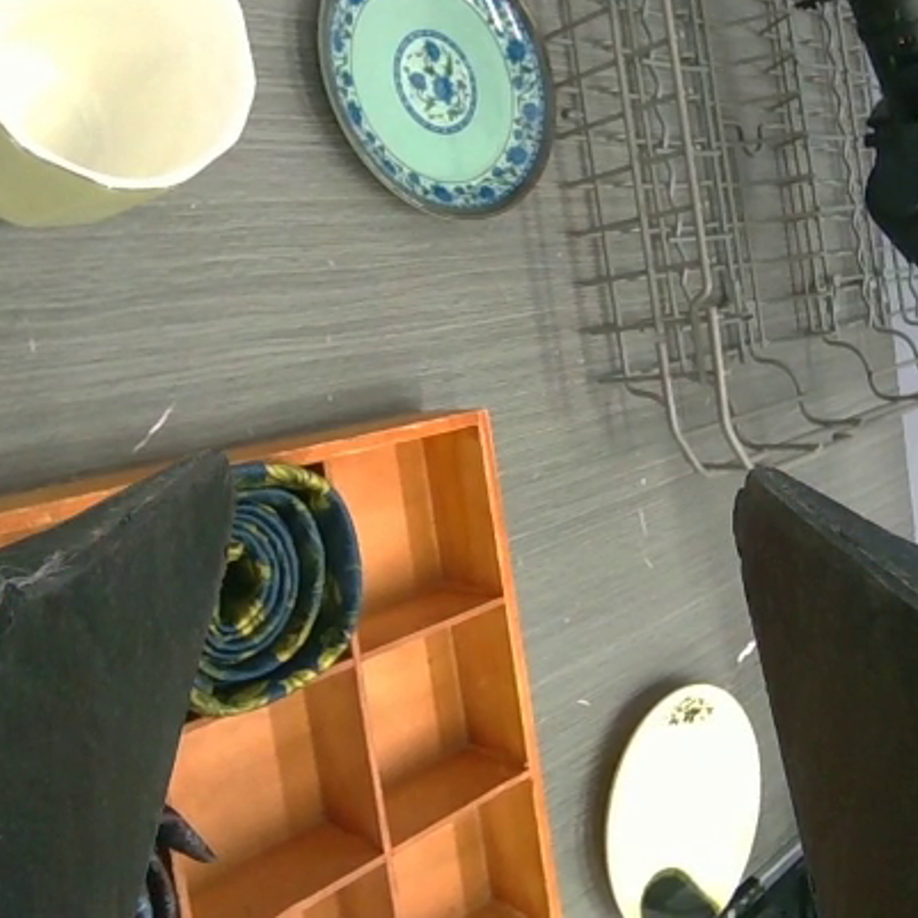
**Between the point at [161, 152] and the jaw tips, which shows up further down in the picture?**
the jaw tips

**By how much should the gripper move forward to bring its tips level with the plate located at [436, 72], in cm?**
33.5 centimetres

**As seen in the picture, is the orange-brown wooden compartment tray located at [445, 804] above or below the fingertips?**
below

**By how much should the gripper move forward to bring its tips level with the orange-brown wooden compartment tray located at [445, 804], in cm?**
2.2 centimetres

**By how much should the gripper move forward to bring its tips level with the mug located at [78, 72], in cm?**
20.1 centimetres

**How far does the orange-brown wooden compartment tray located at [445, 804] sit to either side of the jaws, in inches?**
left by 0.8 inches

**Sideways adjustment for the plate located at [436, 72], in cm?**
left by 3.0 centimetres

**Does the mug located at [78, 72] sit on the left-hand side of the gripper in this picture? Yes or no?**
yes

